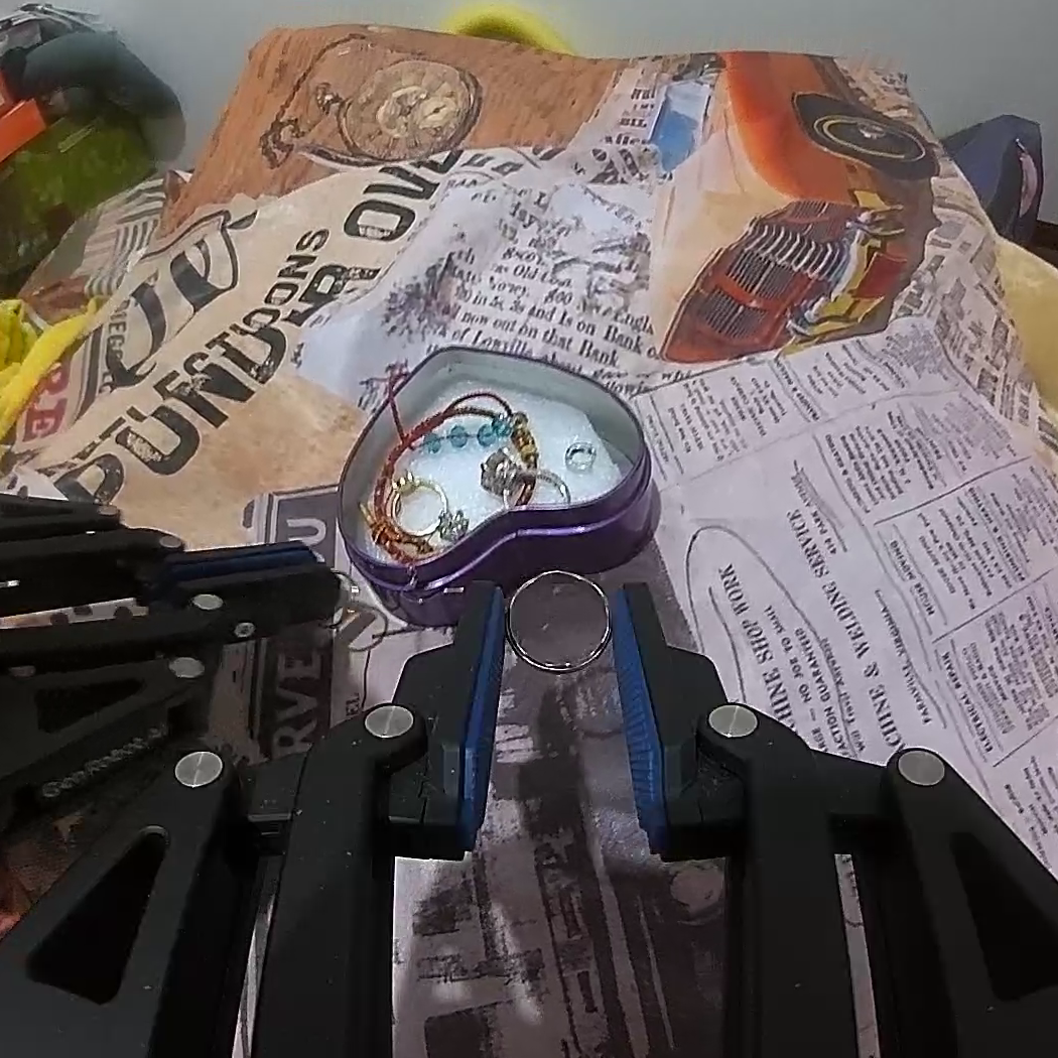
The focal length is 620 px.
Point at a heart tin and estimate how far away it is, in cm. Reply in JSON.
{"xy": [568, 536], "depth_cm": 18.4}
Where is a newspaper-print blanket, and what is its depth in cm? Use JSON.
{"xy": [871, 490], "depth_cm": 19.9}
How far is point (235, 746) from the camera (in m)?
0.160
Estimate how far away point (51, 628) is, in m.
0.100
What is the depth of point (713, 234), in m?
0.303
